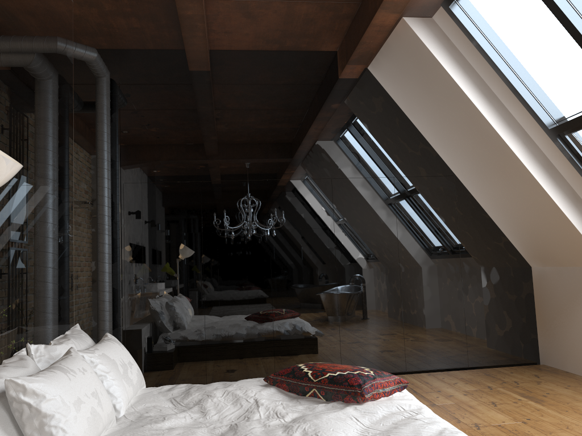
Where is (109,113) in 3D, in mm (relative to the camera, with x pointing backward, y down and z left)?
(-4775, -993, 1720)

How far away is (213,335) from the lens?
16.0 feet

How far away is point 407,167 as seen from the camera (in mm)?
5285

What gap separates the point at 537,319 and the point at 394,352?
1.58 metres

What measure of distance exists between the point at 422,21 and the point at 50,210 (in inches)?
130

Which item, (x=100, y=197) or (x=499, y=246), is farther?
(x=499, y=246)

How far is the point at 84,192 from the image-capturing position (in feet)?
16.0

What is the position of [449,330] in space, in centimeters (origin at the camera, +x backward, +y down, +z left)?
(-517, 116, -163)

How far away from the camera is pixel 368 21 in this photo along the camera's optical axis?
164 inches

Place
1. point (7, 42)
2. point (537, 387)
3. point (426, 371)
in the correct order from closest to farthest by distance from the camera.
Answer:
point (7, 42) < point (537, 387) < point (426, 371)

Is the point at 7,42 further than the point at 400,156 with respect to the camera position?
No

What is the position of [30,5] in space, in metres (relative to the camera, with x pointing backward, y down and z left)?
(-3.21, -1.36, 1.66)

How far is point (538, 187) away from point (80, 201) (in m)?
4.18

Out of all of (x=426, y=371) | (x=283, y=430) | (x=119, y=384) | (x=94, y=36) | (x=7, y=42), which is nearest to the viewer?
(x=283, y=430)

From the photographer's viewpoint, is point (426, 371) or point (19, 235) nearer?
point (19, 235)

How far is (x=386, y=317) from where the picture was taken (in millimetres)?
5102

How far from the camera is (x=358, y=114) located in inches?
208

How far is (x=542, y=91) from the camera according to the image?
3921 millimetres

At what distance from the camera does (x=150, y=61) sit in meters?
5.07

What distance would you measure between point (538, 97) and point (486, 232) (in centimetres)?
172

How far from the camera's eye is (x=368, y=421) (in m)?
2.36

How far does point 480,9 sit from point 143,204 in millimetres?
3413

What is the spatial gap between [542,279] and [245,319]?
306 cm
